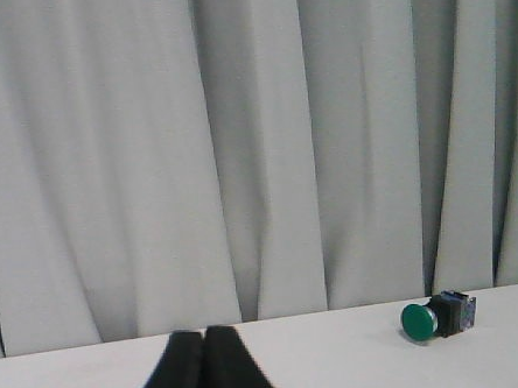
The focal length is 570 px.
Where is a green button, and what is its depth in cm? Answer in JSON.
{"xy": [418, 317], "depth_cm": 56.5}
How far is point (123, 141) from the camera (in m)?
0.588
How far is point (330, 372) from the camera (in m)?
0.545
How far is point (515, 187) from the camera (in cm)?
64.3
